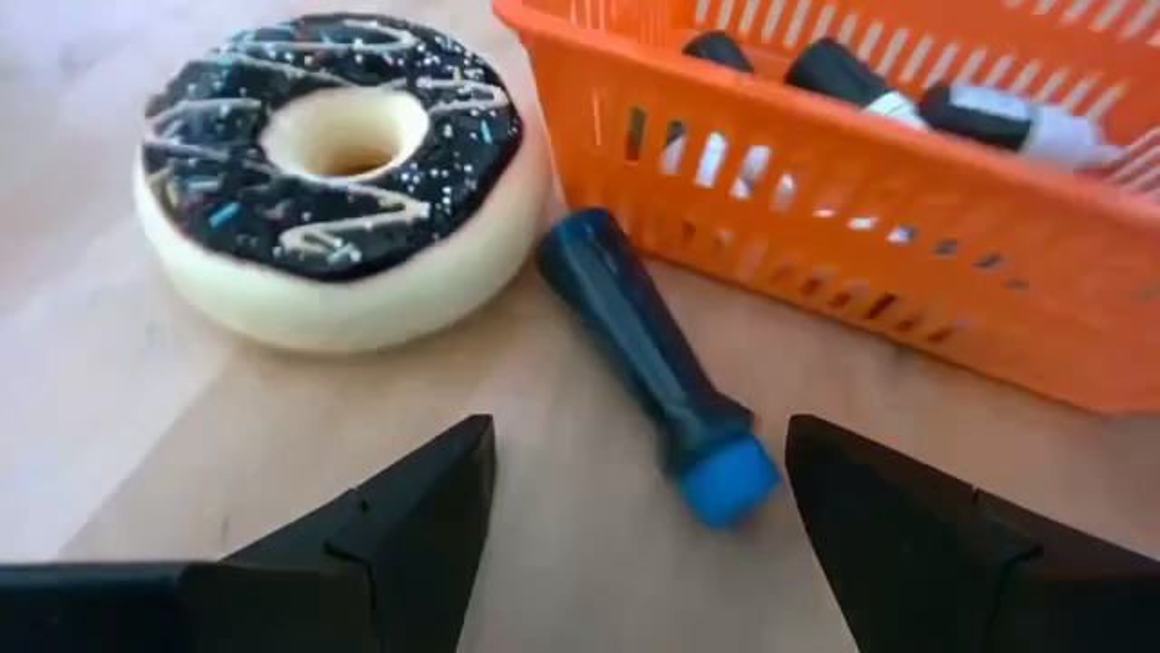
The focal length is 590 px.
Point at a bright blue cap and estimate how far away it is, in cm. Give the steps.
Position in the image: (729, 483)
Edges: (695, 510), (767, 454)
Size in the image = √((767 − 695)² + (510 − 454)²) = 91 px
Real size ≈ 1.6 cm
Distance = focal length × real size ÷ size in the image = 590 × 1.6 ÷ 91 = 10.4 cm
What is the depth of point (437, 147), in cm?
11.3
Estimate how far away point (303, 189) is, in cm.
10.5
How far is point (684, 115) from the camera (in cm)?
9.1
